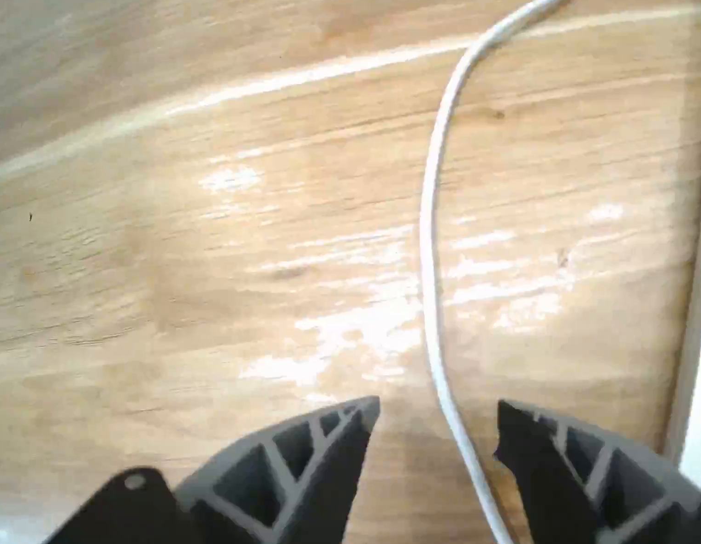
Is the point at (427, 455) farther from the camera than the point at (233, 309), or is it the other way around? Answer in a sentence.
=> For the point at (427, 455) versus the point at (233, 309), the deeper object is the point at (233, 309).
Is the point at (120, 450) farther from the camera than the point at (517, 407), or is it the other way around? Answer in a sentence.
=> For the point at (120, 450) versus the point at (517, 407), the deeper object is the point at (120, 450).
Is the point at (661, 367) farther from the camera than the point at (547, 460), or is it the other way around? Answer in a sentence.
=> For the point at (661, 367) versus the point at (547, 460), the deeper object is the point at (661, 367).
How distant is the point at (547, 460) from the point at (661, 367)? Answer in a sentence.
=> A string stretched from the point at (661, 367) to the point at (547, 460) would measure 0.058 metres.
